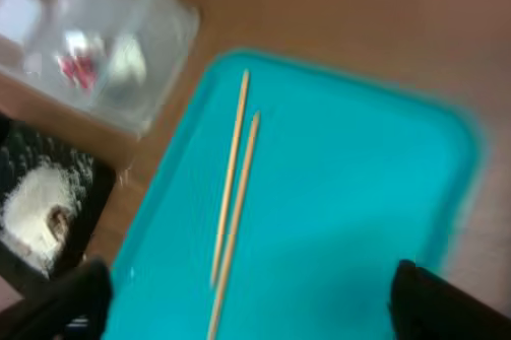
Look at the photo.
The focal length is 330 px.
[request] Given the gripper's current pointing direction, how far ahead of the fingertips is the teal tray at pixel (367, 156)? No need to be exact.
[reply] About 0.22 meters, forward only.
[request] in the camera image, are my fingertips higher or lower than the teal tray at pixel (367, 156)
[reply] The fingertips are lower in the camera image.
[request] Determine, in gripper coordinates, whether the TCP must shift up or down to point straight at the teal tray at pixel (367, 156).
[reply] Move the gripper down.
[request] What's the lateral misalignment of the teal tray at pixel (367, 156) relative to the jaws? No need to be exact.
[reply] 0.11 meters to the right, approximately.
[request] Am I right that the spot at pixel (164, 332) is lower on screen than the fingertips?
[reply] Yes.
